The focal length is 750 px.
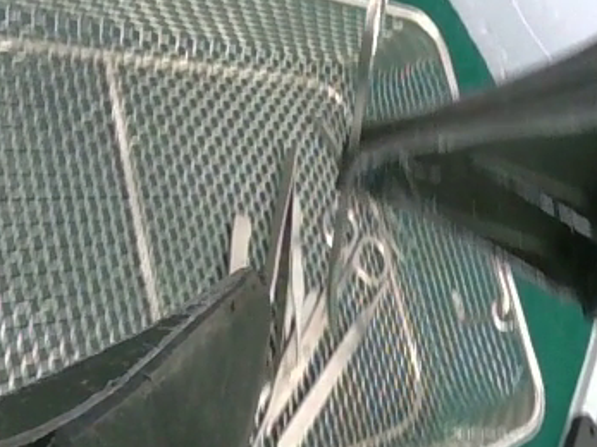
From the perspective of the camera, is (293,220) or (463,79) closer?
(293,220)

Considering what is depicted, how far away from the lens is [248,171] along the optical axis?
0.396 m

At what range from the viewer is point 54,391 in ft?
0.311

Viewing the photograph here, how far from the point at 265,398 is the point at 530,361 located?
0.472 ft

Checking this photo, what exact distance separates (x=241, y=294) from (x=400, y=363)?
0.310 metres

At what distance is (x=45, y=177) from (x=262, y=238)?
4.15 inches

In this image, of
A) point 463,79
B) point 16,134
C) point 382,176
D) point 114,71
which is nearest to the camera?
point 382,176

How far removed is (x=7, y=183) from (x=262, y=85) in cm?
14.8

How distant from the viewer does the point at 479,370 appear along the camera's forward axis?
413 mm

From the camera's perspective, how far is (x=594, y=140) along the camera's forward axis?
0.609 ft

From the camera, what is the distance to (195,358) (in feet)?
0.362

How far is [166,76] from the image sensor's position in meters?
0.380

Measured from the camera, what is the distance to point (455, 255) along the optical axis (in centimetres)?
42.5

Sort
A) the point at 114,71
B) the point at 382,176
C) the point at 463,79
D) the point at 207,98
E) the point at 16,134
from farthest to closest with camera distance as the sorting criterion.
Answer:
1. the point at 463,79
2. the point at 207,98
3. the point at 114,71
4. the point at 16,134
5. the point at 382,176

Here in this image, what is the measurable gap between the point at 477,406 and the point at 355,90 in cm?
20.1

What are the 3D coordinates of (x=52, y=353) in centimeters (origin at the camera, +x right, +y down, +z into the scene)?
(-9.1, 4.9, 31.1)

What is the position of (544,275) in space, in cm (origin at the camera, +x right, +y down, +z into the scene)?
(7.3, 1.6, 21.2)

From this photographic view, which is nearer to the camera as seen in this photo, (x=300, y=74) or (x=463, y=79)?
(x=300, y=74)

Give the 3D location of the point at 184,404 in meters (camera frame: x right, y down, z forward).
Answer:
(-0.014, 0.024, 0.107)

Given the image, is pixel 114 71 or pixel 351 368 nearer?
pixel 114 71

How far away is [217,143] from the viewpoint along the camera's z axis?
1.275 ft

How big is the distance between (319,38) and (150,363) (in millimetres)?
344

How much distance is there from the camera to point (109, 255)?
0.336 metres
